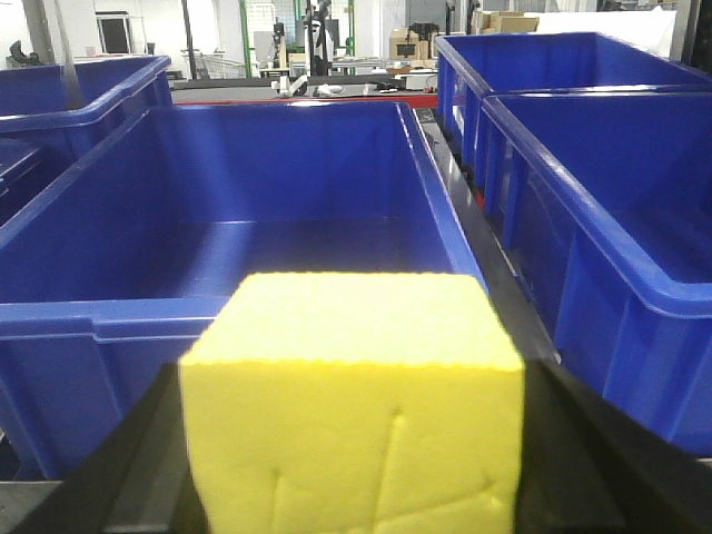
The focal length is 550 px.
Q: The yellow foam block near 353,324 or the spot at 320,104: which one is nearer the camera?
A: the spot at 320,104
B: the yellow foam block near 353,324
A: B: the yellow foam block near 353,324
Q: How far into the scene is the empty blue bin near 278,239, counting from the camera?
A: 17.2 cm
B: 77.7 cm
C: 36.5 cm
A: B: 77.7 cm
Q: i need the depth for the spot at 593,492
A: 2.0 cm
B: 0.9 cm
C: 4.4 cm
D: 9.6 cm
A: D: 9.6 cm
